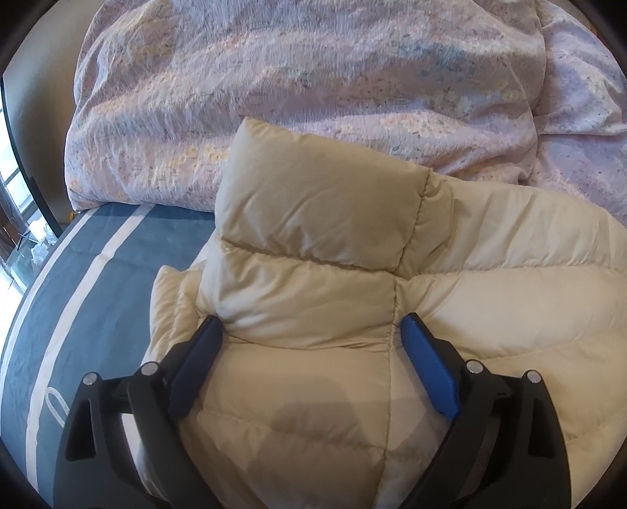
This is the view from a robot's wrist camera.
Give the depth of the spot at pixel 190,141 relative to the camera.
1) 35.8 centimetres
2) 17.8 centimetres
2

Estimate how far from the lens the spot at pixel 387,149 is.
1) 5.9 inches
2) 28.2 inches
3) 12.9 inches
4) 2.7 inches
1

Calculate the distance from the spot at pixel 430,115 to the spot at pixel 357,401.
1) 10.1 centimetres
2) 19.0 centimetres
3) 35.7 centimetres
2

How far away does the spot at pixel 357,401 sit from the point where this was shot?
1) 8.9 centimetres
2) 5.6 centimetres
1

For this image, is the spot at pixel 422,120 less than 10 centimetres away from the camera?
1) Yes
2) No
2

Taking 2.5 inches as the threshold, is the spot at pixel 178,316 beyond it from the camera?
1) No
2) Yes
2

